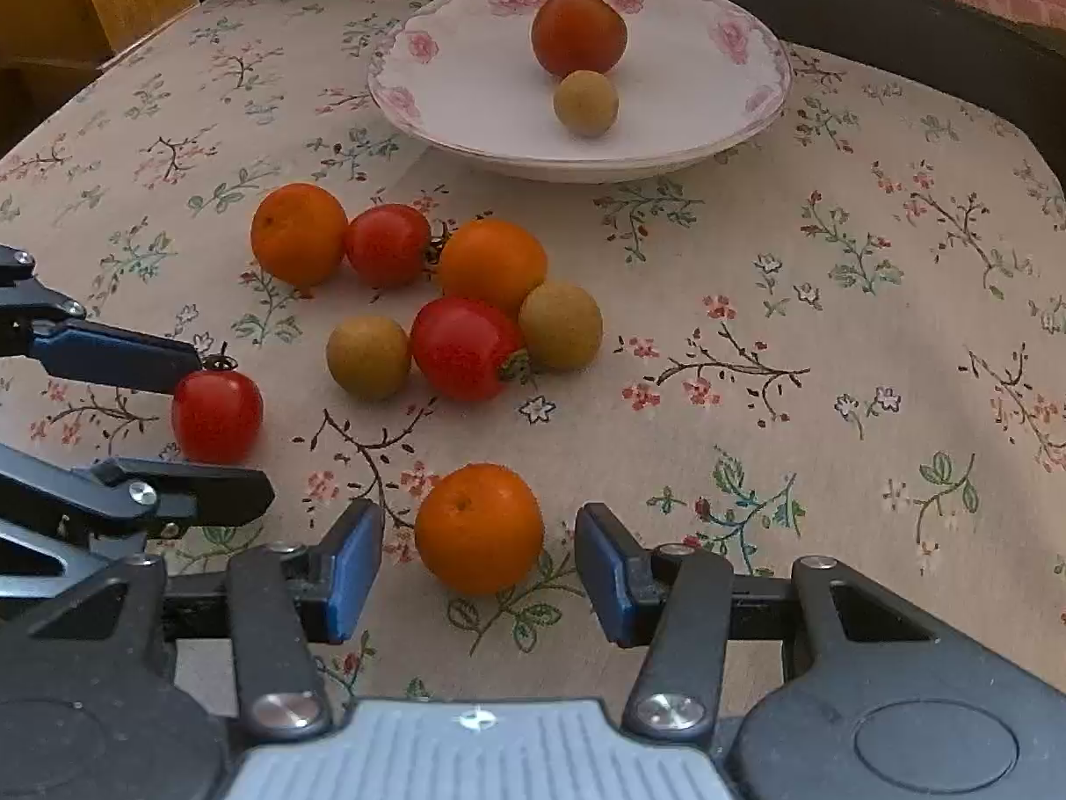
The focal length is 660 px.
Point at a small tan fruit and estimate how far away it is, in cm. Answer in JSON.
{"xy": [370, 351], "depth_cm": 19.0}
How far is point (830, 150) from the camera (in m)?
0.248
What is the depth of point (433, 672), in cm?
15.2
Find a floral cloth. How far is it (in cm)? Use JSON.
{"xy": [848, 359], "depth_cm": 18.7}
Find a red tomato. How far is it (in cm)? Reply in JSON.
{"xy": [467, 346], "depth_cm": 18.3}
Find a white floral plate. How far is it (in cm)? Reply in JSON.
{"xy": [701, 76], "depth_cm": 27.0}
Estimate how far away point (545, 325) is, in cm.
18.9
